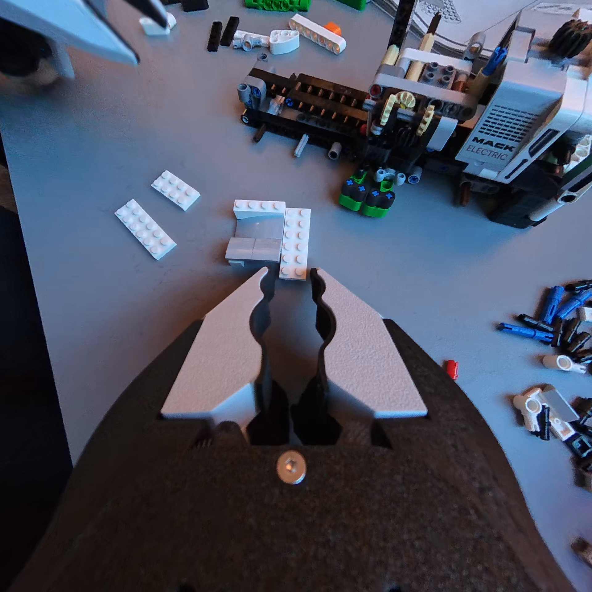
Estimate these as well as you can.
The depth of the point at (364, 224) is 163 mm.
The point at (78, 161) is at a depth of 186 mm.
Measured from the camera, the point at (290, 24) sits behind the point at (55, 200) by 34 mm.
